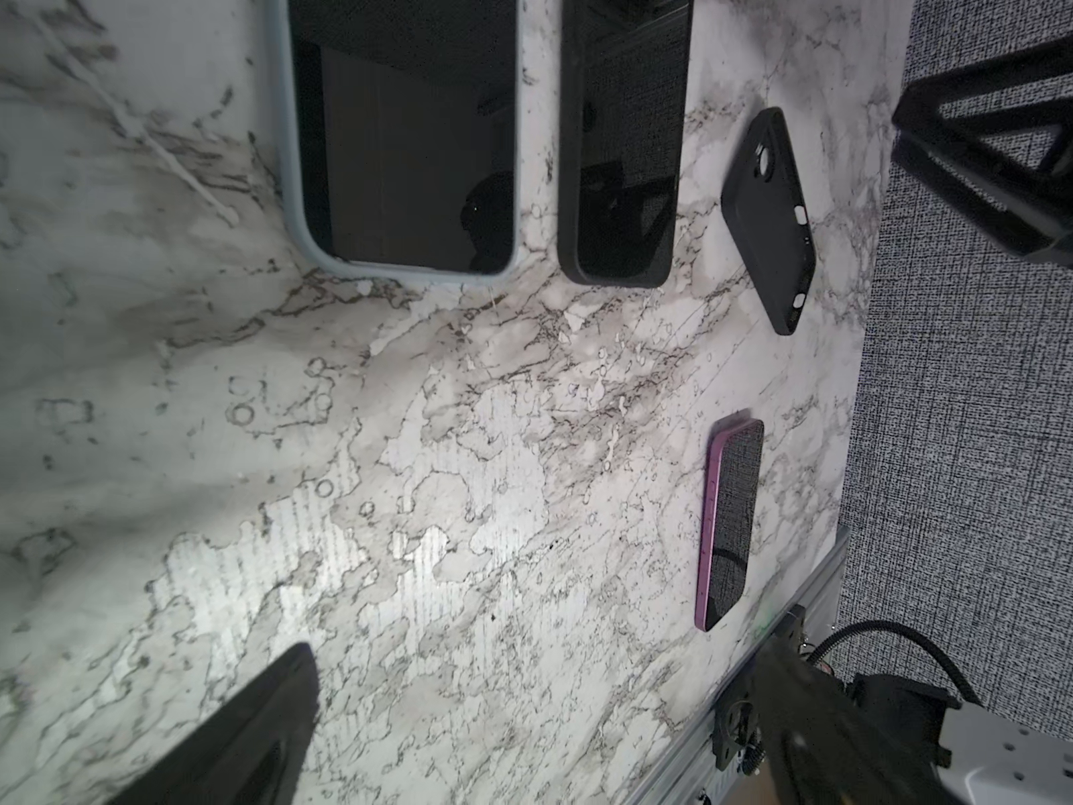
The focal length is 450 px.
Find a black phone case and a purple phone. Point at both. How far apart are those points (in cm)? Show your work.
Black phone case: pixel (762, 196), depth ≈ 29.6 cm
Purple phone: pixel (736, 445), depth ≈ 32.0 cm
Offset across the image ≈ 15.5 cm
Depth offset = 32.0 − 29.6 = 2.4 cm
Distance = √(offset across the image² + depth offset²) = √(15.5² + 2.4²) = 15.7 cm
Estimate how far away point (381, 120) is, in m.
0.12
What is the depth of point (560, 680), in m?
0.23
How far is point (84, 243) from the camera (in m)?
0.10
